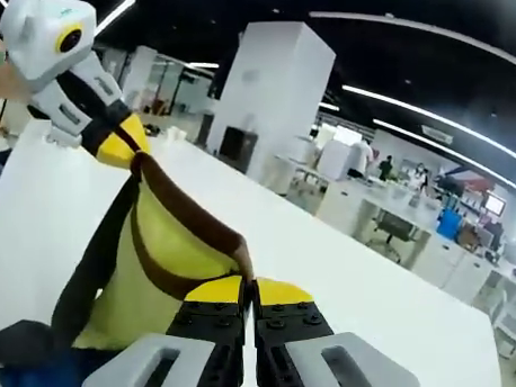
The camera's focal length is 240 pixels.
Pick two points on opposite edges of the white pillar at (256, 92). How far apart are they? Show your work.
Actual size: about 137.7 cm
Edges: (226, 81), (314, 115)
Size in pixels = sqrt((314 - 226)^2 + (115 - 81)^2) = 94 px
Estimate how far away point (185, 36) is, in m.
4.50
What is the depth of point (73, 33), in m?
0.12
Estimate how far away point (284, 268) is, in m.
0.58
